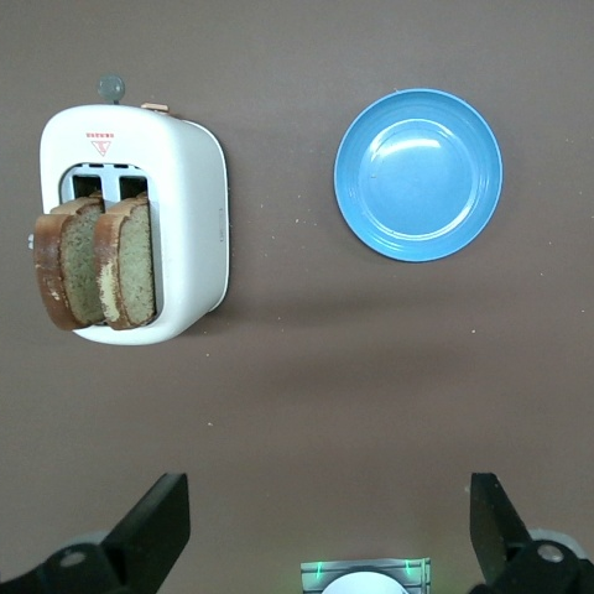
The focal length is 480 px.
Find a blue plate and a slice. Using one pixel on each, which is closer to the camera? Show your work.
Blue plate: at (420, 170), depth: about 57.9 cm
Slice: at (64, 232), depth: about 37.6 cm
Compare the depths: 37.6 < 57.9
Closer to the camera: slice
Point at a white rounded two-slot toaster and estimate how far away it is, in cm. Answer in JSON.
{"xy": [119, 151], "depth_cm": 42.1}
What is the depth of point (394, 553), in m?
0.715
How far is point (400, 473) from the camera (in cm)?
68.4
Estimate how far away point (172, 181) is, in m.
0.431
